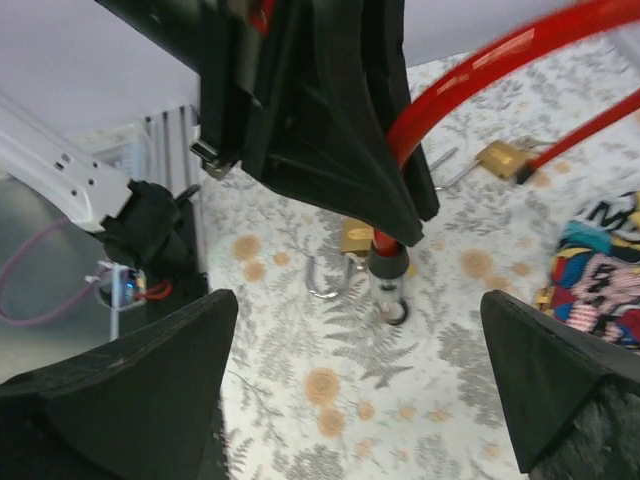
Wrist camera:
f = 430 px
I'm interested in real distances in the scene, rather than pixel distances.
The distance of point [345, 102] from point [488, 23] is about 74.2 cm.
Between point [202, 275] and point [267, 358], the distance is 15.1 cm.
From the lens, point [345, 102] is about 14.1 cm away.
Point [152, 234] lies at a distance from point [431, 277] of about 32.8 cm.
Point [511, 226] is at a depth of 53.9 cm.
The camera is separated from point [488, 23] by 73.7 cm.
